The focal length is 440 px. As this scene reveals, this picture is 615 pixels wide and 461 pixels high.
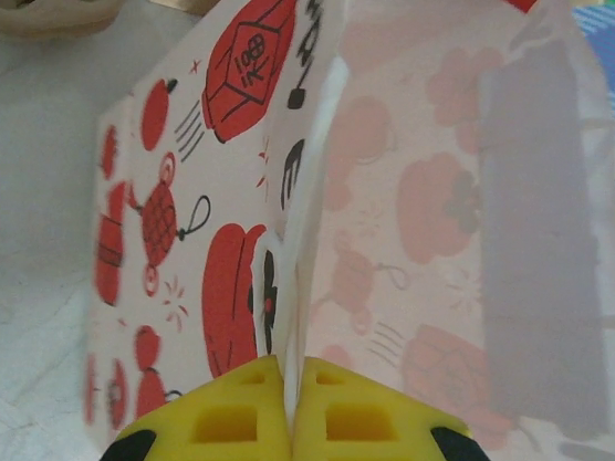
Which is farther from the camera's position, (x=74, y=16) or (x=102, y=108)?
(x=102, y=108)

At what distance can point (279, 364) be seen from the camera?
81mm

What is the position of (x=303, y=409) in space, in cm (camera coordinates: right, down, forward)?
(-0.1, 2.8, 6.9)

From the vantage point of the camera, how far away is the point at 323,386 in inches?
3.03

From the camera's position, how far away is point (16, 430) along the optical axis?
268 millimetres

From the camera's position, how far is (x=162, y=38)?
343 millimetres

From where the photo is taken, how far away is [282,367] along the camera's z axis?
0.082 meters

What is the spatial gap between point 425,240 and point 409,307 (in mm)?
39

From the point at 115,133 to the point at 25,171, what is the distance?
6.9 centimetres

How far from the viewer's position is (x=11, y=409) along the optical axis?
267 mm

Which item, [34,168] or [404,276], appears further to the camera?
[34,168]

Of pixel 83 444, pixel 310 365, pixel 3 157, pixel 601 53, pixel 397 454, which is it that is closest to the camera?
pixel 397 454

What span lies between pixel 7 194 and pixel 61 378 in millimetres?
128

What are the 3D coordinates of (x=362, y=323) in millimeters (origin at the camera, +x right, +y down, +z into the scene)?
(32, 54, 256)

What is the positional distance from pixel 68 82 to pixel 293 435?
319mm

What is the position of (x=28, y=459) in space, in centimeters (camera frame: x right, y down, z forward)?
(-17.9, 14.7, 27.2)

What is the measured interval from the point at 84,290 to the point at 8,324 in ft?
0.161

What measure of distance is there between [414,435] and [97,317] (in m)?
0.266

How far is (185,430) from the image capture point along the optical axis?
64mm

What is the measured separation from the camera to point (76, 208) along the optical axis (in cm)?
29.7

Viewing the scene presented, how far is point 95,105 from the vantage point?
30.8 centimetres

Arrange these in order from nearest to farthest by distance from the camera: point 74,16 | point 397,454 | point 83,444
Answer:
point 397,454
point 74,16
point 83,444

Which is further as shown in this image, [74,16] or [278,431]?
[74,16]
